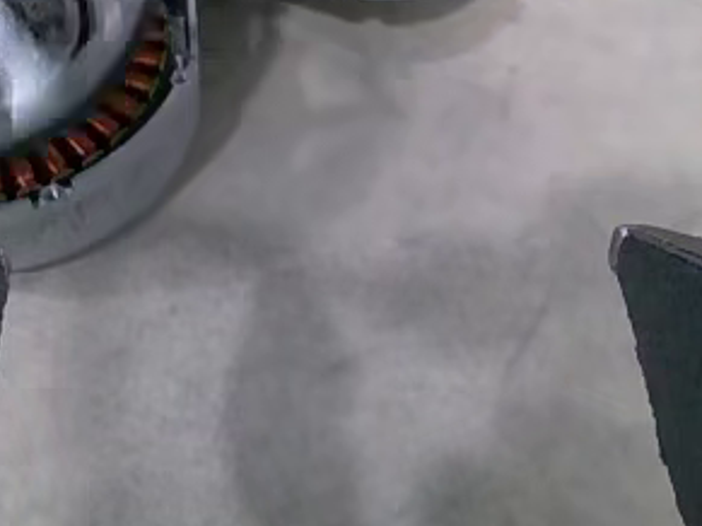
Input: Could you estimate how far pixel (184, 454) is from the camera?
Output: Around 165 millimetres.
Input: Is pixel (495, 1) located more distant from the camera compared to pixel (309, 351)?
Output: Yes.
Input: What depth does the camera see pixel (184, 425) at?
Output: Estimated at 167 millimetres.
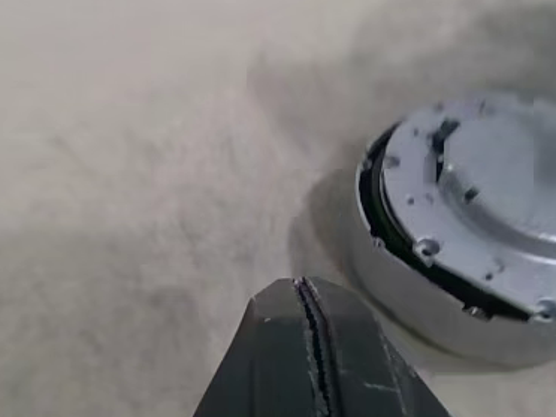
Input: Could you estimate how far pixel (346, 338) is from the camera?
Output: Around 74 millimetres.
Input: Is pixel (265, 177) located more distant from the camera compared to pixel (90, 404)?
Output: Yes.
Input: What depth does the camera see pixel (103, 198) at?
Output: Estimated at 232 millimetres.
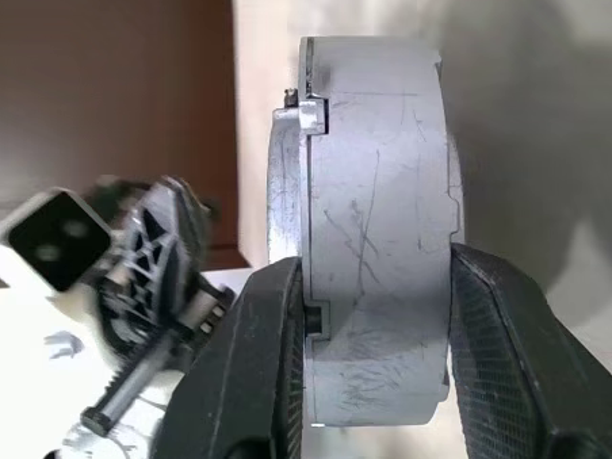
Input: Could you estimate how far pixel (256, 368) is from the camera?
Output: Around 67 millimetres.
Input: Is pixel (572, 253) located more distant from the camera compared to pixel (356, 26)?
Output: No.
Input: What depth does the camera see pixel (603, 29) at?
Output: Estimated at 106 millimetres.
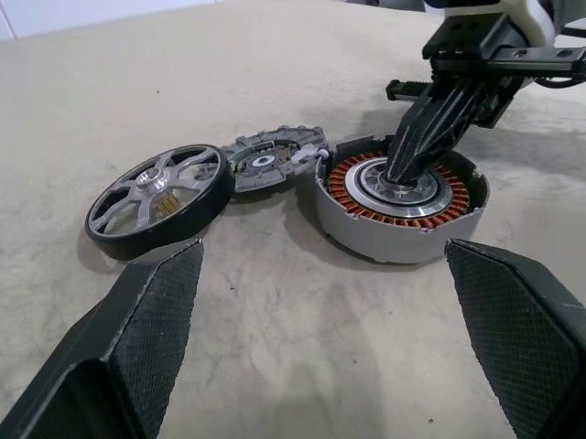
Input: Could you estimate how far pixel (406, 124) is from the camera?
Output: Around 202 millimetres.
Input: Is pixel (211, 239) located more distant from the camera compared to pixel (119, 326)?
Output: Yes.
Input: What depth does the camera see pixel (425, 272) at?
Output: Estimated at 180 millimetres.
